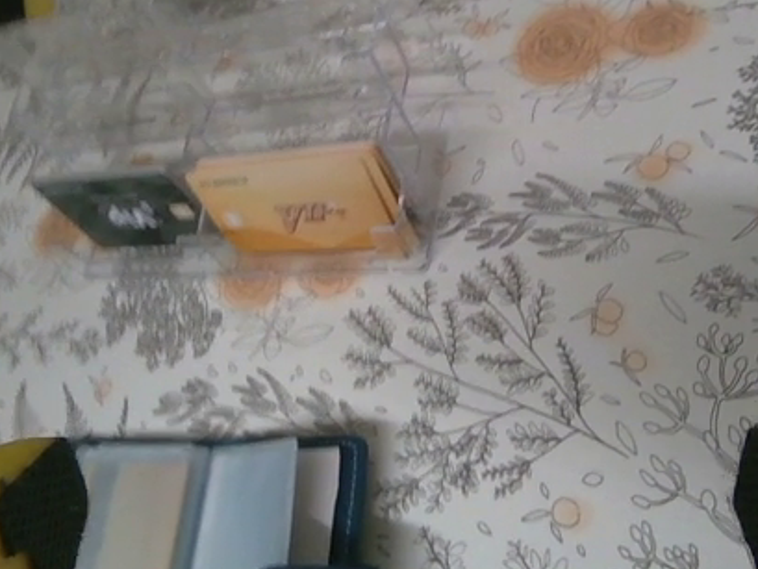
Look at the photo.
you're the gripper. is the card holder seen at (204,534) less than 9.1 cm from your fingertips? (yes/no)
No
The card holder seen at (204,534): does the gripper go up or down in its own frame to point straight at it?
Down
